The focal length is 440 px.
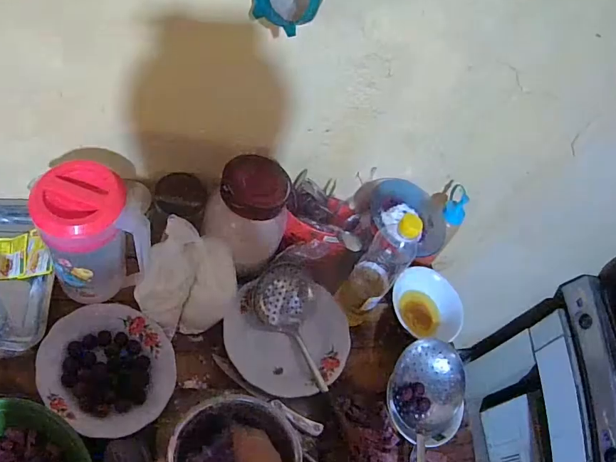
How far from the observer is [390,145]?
734mm

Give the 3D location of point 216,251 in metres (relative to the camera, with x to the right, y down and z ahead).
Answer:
(-0.136, 0.030, 0.642)

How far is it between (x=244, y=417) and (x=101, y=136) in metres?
0.464

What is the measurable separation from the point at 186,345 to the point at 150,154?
0.314m

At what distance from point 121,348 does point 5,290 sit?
24.3 cm

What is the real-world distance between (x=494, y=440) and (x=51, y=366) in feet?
5.701

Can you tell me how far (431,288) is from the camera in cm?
82.7

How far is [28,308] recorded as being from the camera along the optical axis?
613mm

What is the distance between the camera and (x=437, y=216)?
0.843m

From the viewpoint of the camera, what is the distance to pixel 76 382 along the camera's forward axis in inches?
21.82

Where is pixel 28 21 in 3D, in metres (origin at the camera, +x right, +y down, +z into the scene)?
(-0.335, -0.287, 0.436)

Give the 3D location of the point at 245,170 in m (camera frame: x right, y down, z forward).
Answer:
(-0.092, -0.091, 0.653)

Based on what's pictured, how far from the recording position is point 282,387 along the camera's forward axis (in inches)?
26.15

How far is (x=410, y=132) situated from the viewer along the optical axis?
717 mm

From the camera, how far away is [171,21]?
48.5cm

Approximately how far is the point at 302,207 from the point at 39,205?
42.4 centimetres

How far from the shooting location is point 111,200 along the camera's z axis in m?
0.513
